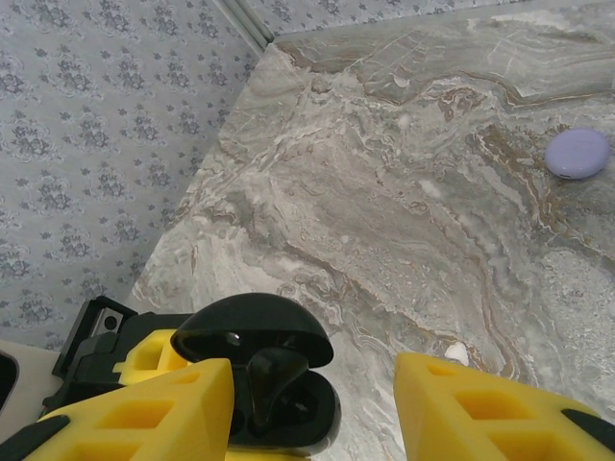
Q1. From the spot where the gripper fingertips meet, where is the lid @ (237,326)? I want three numbers in cm, along the camera axes x right, y down, z forward.
A1. -2.0, -1.0, 0.6

Q2. In cm, what is the displacement from the camera's optical center to the lilac disc? Use the axes x right, y down, z forward.
A2. 24.4, -7.1, 33.6

